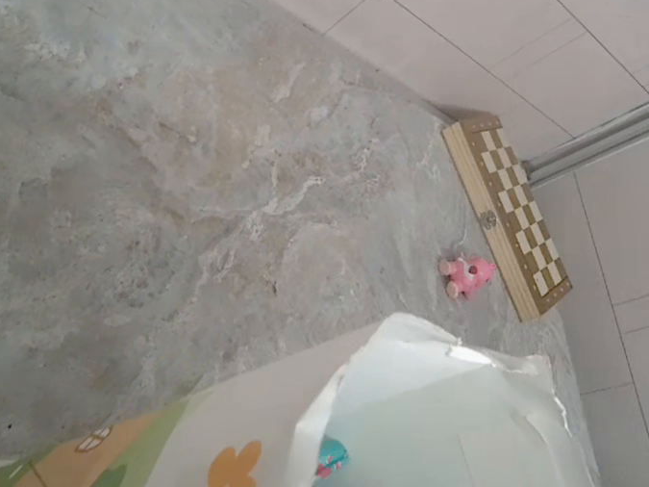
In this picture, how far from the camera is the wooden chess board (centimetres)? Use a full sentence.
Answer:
The z-distance from the camera to the wooden chess board is 79.9 centimetres.
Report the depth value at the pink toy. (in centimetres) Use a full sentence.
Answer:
In this image, the depth of the pink toy is roughly 69.4 centimetres.
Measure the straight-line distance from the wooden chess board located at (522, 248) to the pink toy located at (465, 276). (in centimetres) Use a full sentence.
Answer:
Going straight from the wooden chess board located at (522, 248) to the pink toy located at (465, 276) covers 14.0 centimetres.
